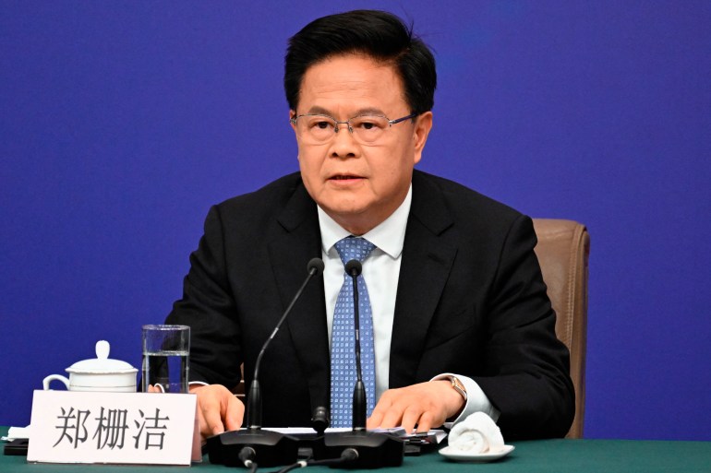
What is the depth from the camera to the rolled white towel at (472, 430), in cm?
468.7
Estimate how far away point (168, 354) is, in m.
4.750
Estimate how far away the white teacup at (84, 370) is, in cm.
471.0
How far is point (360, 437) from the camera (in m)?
4.608
